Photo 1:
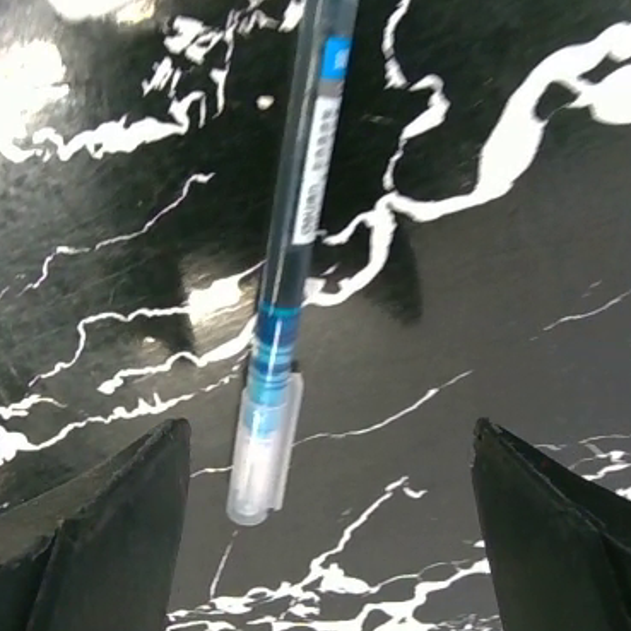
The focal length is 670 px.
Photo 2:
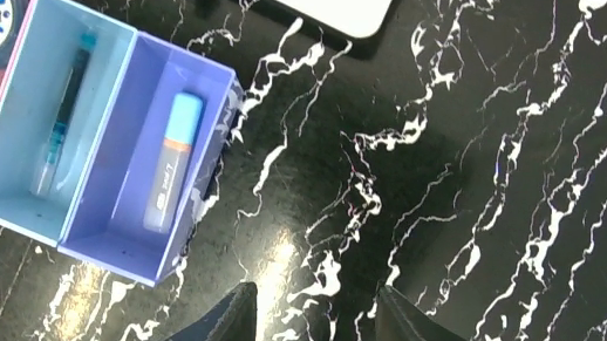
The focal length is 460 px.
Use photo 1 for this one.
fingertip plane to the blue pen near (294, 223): 3.1 cm.
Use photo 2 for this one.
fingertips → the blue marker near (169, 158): 27.3 cm.
